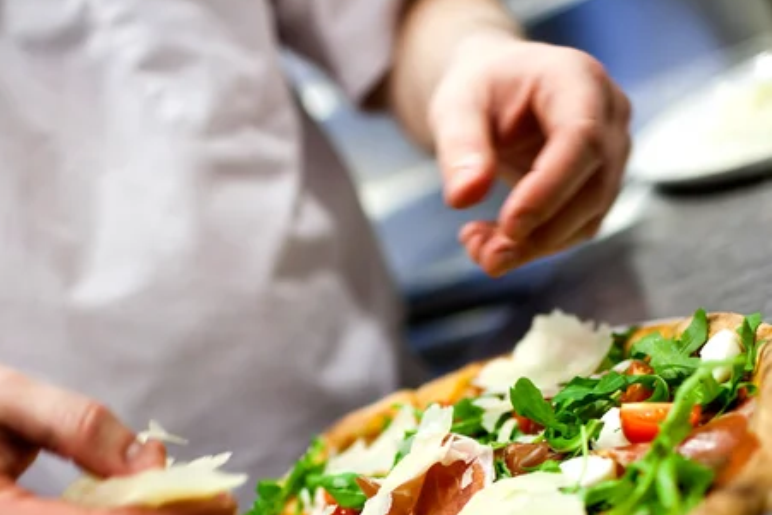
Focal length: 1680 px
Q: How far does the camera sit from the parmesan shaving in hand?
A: 23.1 inches
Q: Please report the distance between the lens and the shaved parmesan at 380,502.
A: 24.6 inches
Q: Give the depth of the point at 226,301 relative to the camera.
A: 35.6 inches
